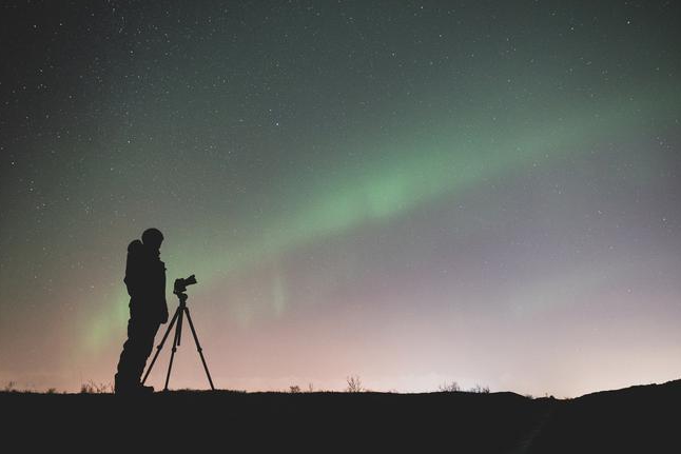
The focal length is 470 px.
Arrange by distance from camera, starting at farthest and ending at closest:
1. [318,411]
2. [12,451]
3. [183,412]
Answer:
[318,411]
[183,412]
[12,451]

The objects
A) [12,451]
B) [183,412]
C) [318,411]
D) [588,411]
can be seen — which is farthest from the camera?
[588,411]

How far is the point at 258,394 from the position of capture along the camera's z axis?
8801 mm

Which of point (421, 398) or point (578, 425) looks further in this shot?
point (421, 398)

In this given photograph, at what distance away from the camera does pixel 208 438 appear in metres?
5.27

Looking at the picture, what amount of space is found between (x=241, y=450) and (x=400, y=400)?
5.40m

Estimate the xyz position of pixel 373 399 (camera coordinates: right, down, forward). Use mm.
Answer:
(670, 3492, 9472)

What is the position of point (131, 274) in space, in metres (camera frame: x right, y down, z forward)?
(-3.35, 0.76, 7.52)

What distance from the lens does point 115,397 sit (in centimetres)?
703

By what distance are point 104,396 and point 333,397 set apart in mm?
4068

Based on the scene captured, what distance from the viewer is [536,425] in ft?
29.3

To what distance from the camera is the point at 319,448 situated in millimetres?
5551

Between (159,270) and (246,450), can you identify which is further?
(159,270)

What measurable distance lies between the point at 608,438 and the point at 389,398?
409cm

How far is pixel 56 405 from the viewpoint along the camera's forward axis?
6.48 m

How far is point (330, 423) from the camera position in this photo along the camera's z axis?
6.82m

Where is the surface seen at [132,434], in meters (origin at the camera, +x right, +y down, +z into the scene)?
(-2.24, 2.24, 5.07)

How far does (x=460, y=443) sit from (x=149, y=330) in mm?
5069

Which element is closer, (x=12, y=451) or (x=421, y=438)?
(x=12, y=451)

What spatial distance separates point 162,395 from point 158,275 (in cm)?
190

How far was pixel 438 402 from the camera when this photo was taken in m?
9.97

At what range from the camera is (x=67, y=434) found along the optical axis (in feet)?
16.5

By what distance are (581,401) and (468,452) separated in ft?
22.9
